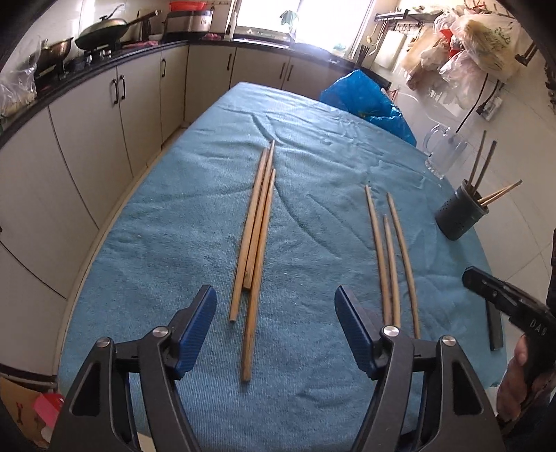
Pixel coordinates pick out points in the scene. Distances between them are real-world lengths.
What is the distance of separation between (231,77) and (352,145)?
1298mm

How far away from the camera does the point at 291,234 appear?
0.22 metres

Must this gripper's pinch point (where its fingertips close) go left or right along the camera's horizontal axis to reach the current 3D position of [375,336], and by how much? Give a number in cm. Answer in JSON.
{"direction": "right", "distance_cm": 4.0}

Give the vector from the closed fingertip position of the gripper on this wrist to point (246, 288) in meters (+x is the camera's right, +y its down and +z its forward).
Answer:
(-0.024, 0.010, 0.039)

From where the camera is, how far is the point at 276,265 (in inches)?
7.67

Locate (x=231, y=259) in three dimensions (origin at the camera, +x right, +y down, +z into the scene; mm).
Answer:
(-40, 23, 185)

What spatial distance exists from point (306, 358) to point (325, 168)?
0.868 feet

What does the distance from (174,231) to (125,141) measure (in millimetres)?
1061

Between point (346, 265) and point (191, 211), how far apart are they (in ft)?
0.56

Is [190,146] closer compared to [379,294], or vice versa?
[379,294]

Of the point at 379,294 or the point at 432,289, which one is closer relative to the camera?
the point at 379,294

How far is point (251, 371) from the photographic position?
0.13 metres

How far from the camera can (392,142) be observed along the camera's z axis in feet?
1.68

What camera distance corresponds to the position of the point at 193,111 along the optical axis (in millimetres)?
1426

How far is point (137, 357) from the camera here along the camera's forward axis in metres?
0.06

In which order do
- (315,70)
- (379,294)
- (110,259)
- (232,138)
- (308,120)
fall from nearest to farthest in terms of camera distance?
(110,259), (379,294), (232,138), (308,120), (315,70)

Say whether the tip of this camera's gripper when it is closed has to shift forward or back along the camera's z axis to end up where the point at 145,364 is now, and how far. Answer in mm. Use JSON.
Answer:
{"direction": "back", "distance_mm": 78}

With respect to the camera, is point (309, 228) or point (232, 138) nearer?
point (309, 228)

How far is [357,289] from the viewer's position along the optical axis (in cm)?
20.1

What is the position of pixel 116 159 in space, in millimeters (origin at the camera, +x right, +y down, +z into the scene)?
(-809, -371, 813)

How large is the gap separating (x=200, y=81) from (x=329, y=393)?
1.75 m

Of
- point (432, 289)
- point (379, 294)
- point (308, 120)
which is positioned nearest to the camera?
point (379, 294)

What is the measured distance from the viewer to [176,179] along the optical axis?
222 millimetres

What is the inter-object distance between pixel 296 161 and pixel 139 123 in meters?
1.11

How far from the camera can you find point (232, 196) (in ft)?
0.75

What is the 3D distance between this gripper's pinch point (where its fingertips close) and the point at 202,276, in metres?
0.07

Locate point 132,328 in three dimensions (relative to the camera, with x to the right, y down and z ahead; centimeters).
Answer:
(-11.1, 7.3, 12.5)
